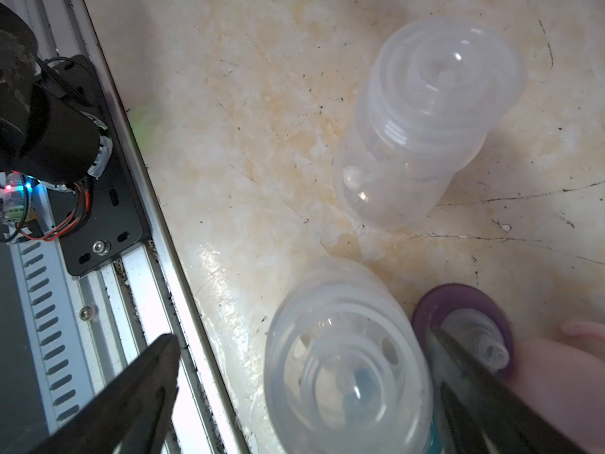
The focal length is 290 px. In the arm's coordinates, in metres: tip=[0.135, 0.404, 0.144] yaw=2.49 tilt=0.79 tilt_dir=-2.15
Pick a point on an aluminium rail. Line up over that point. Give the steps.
Aluminium rail: pixel (156, 207)
Going straight down, the gripper lands at: (313, 322)
Offset right in the picture ~ -0.138 m
Offset up in the picture ~ 0.087 m
Picture right, in the arm's axes = (cos(yaw), sin(yaw)) = (cos(2.49), sin(2.49)) = (-0.795, 0.606)
Picture up, in the arm's axes = (-sin(yaw), cos(yaw)) = (-0.606, -0.795)
Move = offset right * picture right + offset up * picture up = -0.138 * (-0.795, 0.606) + 0.087 * (-0.606, -0.795) = (0.057, -0.153) m
Goal = tip + move = (0.135, 0.404) + (0.057, -0.153) = (0.192, 0.251) m
Length of the move = sqrt(0.057**2 + (-0.153)**2) = 0.163 m
Already lined up (within 0.02 m)? 0.163 >= 0.02, so no
